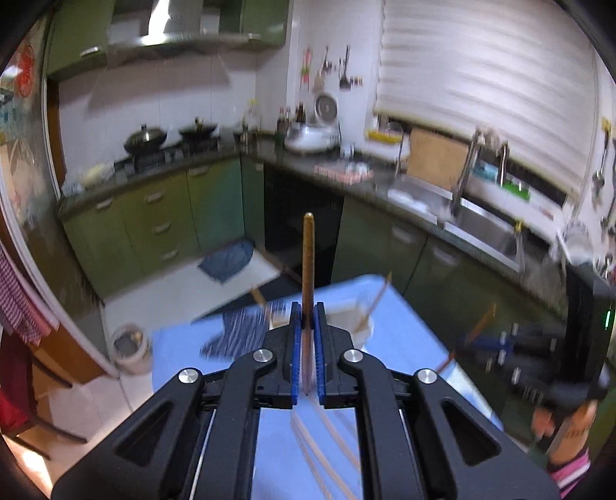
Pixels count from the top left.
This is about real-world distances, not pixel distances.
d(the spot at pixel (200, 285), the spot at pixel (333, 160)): 1.21 meters
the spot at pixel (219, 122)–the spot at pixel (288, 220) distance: 1.21 meters
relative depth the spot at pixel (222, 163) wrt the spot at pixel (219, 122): -0.32 meters
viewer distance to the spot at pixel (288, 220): 1.39 meters
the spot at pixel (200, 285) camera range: 1.55 meters
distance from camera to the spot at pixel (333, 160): 1.30 meters
